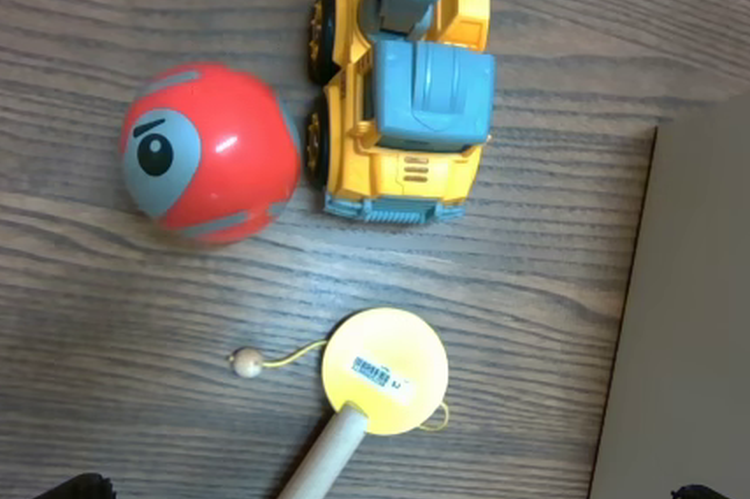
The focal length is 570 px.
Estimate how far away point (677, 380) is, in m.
0.23
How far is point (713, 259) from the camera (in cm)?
23.1
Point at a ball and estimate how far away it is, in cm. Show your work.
Pixel: (209, 144)
Endpoints: (128, 111), (291, 192)
Size in the image = sqrt((291 - 128)^2 + (192 - 111)^2) = 182 px
Real size ≈ 5.5 cm
Depth = focal length * real size / size in the image = 570 * 5.5 / 182 = 17.2 cm
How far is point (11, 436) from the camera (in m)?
0.20
